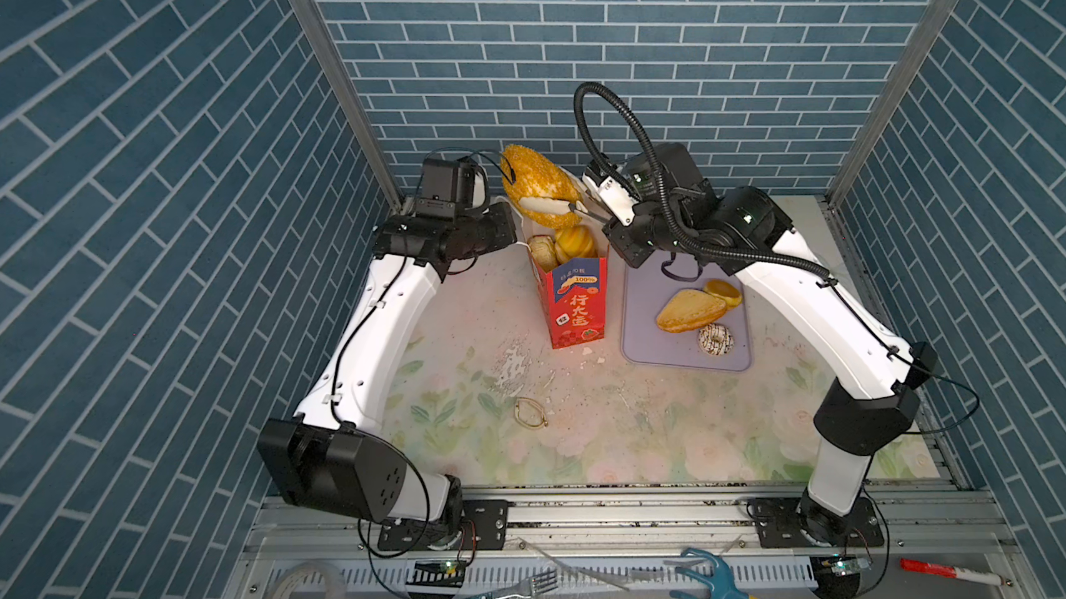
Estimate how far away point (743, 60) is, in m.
0.982
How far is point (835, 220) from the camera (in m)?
1.272
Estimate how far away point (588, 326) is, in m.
0.931
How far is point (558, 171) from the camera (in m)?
0.772
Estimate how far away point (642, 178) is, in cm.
49.9
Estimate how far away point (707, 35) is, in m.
0.939
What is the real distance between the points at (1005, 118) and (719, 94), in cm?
50.6
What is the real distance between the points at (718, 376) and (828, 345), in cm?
49.6
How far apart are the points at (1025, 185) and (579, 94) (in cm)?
72.8
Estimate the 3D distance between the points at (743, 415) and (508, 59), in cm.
86.7
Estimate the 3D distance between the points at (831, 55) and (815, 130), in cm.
19.8
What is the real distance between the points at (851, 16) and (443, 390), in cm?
109.8
